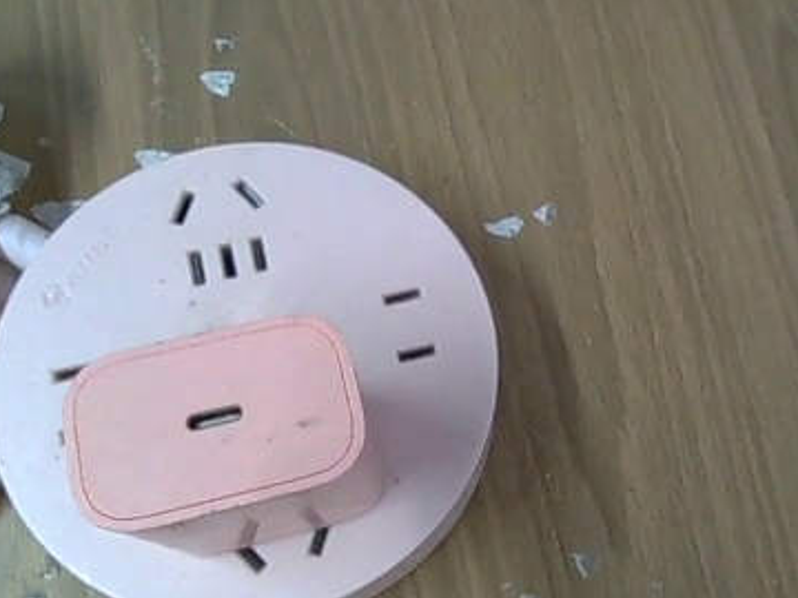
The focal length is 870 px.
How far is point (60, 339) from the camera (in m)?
0.171
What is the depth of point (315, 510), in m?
0.144
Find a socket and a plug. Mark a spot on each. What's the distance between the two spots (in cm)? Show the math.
Socket: pixel (269, 240), depth ≈ 18.1 cm
Plug: pixel (209, 437), depth ≈ 12.7 cm
Offset across the image ≈ 3.7 cm
Depth offset = 18.1 - 12.7 = 5.4 cm
Straight-line distance = √(offset across the image² + depth offset²) = √(3.7² + 5.4²) = 6.5 cm
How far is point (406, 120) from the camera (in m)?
0.225
